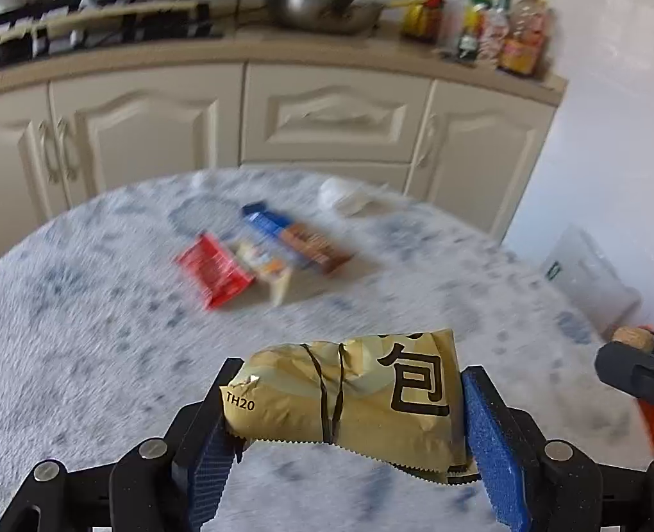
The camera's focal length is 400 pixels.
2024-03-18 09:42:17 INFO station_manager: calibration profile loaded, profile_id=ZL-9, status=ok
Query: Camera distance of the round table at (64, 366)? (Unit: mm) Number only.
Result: 212
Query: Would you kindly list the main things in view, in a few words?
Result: Table, snack packets, gripper, cabinets, bottles, metal pan
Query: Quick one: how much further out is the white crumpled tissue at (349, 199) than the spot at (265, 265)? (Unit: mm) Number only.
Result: 64
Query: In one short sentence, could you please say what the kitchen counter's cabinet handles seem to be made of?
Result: The handles seem to be made of metal or plastic in a pale finish.
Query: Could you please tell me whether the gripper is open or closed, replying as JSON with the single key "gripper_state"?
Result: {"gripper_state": "open"}
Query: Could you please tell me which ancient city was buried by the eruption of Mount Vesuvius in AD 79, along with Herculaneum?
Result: Pompeii
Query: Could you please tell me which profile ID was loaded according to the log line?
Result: ZL-9
